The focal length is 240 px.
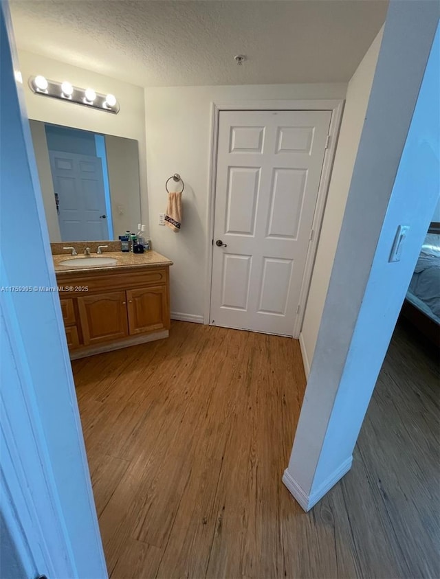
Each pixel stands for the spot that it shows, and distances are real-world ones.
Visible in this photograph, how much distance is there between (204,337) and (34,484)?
2.03m

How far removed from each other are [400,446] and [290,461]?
31.9 inches

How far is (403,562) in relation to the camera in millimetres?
977

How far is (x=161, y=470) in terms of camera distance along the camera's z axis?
4.11 feet

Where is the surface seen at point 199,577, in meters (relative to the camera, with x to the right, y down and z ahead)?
(-0.08, 1.09, 0.91)

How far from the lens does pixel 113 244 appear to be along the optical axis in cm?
240

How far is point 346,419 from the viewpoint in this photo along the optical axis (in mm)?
1062

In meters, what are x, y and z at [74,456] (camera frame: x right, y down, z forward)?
(-0.37, 0.43, 0.61)

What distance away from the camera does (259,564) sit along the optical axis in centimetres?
95

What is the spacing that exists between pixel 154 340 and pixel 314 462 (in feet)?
5.73

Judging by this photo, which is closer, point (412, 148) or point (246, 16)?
point (412, 148)

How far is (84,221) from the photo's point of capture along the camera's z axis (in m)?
2.23

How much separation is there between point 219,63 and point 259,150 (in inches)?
26.3

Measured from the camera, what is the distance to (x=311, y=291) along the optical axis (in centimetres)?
228

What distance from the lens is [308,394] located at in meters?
1.03

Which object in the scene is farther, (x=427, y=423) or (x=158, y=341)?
(x=158, y=341)

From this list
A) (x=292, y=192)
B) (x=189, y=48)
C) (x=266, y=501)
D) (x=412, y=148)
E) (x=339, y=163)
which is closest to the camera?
(x=412, y=148)

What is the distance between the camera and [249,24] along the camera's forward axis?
130cm

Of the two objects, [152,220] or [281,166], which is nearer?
[281,166]

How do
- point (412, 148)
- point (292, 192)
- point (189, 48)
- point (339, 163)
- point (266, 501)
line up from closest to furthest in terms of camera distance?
point (412, 148)
point (266, 501)
point (189, 48)
point (339, 163)
point (292, 192)

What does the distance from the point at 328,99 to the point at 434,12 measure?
1.62 metres

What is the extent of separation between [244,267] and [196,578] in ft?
6.89

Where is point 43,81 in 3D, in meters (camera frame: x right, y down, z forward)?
(-1.33, -1.57, 1.81)
